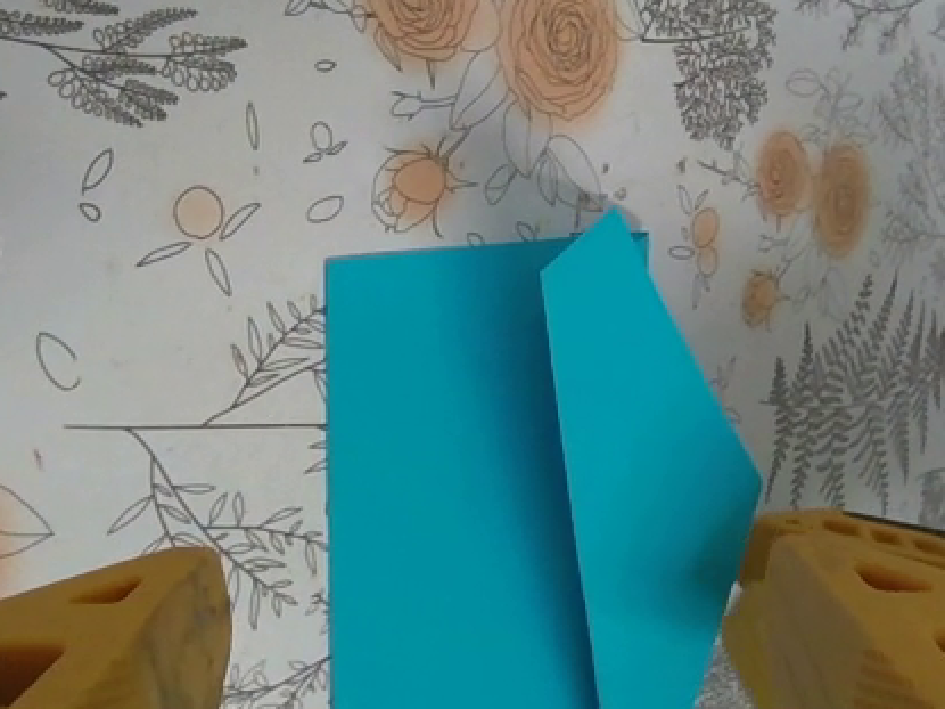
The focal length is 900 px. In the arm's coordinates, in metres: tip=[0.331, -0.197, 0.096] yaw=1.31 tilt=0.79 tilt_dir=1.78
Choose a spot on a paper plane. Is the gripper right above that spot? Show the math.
Paper plane: pixel (520, 500)
Where the gripper would land: (165, 412)
Offset right in the picture ~ 0.084 m
Offset up in the picture ~ -0.040 m
Picture right, in the arm's axes = (cos(yaw), sin(yaw)) = (cos(1.31), sin(1.31)) = (0.258, 0.966)
Picture up, in the arm's axes = (-sin(yaw), cos(yaw)) = (-0.966, 0.258)
Move = offset right * picture right + offset up * picture up = 0.084 * (0.258, 0.966) + (-0.040) * (-0.966, 0.258) = (0.060, 0.071) m
Target = tip + move = (0.331, -0.197) + (0.060, 0.071) = (0.391, -0.126) m
Distance to move = sqrt(0.060**2 + 0.071**2) = 0.093 m
Lined up (within 0.02 m)? 0.093 >= 0.02, so no
